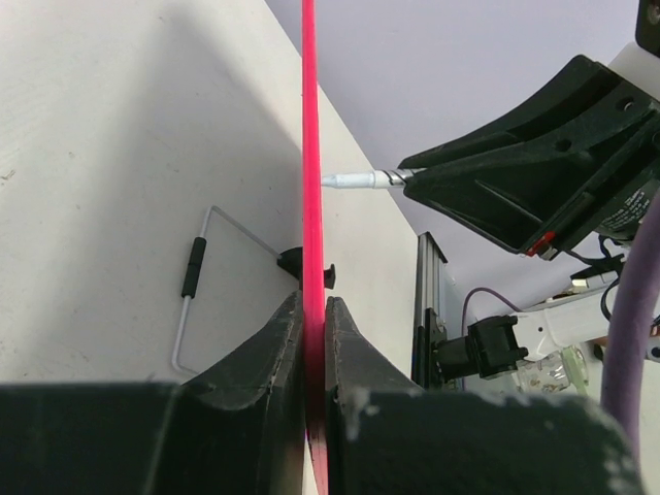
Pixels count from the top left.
(1) which one is more distant the point at (552, 408) or the point at (628, 57)
(A) the point at (552, 408)
(B) the point at (628, 57)
Solution: B
(2) Which lies at the greater depth: the point at (378, 376) or the point at (351, 218)?
(A) the point at (351, 218)
(B) the point at (378, 376)
Solution: A
(3) between the point at (345, 251) and the point at (232, 79) which is further from camera
(A) the point at (232, 79)
(B) the point at (345, 251)
Solution: B
(4) Say the depth of the point at (225, 54).
(A) 30 cm
(B) 52 cm
Solution: B
(5) how far between the point at (628, 57) and the point at (232, 79)
(A) 40 cm
(B) 62 cm
Solution: A
